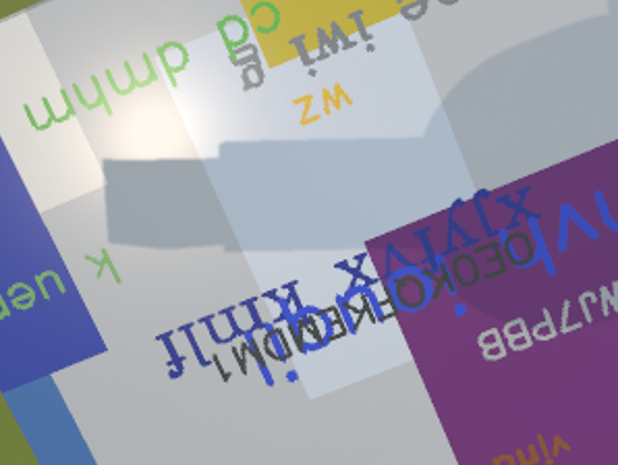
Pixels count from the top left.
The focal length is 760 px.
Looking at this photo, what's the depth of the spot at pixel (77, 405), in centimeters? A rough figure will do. 17 centimeters, roughly.
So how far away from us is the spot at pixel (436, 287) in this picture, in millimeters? That's 165 millimeters.
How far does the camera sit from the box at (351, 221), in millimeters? That's 162 millimeters.
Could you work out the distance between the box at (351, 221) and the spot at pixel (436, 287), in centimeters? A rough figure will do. It comes to 2 centimeters.
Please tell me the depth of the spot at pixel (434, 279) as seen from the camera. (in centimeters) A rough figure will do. Maybe 16 centimeters.
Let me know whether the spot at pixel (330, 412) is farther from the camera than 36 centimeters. No.
